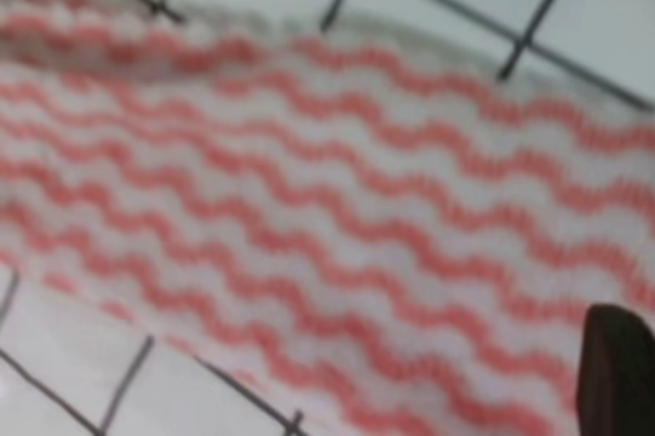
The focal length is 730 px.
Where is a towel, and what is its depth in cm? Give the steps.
Position in the image: (365, 206)
Opposite edges: (295, 385), (384, 48)
Apparent size = √((384 − 295)² + (385 − 48)²) = 349 px
True size ≈ 9.4 cm
Depth = focal length × true size / apparent size = 730 × 9.4 / 349 = 19.7 cm
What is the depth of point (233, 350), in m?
0.207
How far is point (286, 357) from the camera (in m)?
0.201
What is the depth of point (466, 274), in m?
0.187
